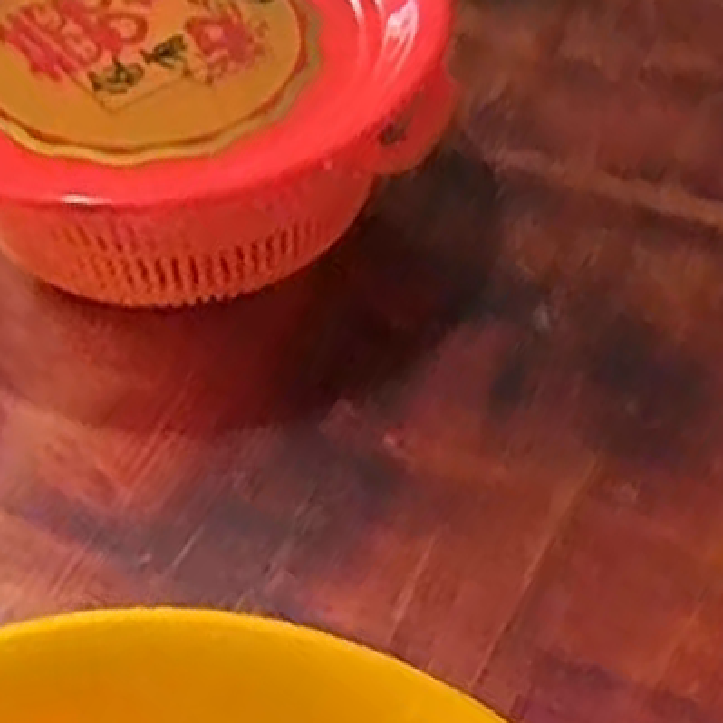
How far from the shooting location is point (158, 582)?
18.66 inches

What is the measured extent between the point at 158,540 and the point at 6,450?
0.08m

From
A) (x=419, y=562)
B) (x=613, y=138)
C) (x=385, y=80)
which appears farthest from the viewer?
(x=613, y=138)

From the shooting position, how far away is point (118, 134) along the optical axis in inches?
20.96

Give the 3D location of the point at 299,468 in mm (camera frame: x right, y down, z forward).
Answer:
(-25, 43, 505)

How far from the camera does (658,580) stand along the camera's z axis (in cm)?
46.6

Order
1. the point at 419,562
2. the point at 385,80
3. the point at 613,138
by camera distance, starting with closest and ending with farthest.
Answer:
the point at 419,562, the point at 385,80, the point at 613,138

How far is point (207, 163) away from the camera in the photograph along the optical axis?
524mm

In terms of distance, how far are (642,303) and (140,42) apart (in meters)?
0.25

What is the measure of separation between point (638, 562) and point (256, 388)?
17.3 cm

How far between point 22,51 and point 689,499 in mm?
341

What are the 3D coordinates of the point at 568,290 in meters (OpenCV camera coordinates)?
(0.091, -0.030, 0.561)

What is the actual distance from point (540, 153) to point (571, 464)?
187 mm

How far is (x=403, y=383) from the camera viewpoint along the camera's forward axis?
533 millimetres

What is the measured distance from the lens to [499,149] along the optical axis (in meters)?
0.63

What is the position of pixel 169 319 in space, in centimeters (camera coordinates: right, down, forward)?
(-8.4, -1.7, 55.8)

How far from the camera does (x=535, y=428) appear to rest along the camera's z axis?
0.51 metres

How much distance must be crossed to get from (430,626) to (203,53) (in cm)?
27.1

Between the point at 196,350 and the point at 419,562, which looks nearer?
the point at 419,562

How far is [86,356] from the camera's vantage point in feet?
1.81

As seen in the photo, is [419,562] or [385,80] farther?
[385,80]

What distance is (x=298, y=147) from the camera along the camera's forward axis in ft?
1.73

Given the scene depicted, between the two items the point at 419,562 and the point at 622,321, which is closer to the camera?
the point at 419,562
